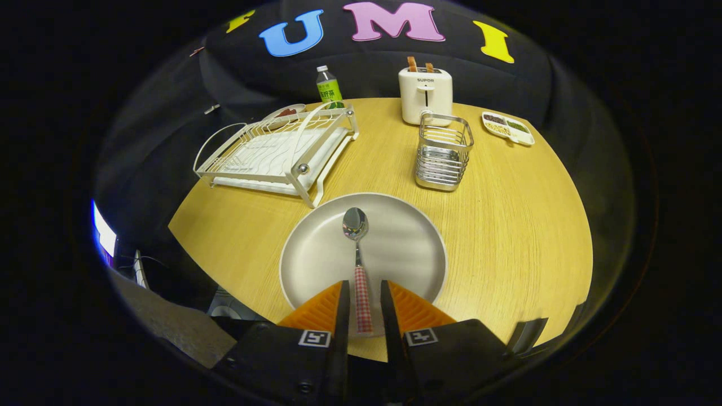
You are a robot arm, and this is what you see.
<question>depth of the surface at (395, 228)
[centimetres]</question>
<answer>24</answer>
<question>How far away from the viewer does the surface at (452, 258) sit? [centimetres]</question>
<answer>20</answer>
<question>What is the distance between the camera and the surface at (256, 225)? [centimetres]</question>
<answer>29</answer>
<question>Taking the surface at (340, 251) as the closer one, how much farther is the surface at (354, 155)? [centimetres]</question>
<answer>13</answer>
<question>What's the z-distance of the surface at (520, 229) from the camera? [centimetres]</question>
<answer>20</answer>
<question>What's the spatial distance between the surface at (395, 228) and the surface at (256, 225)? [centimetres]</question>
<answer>24</answer>
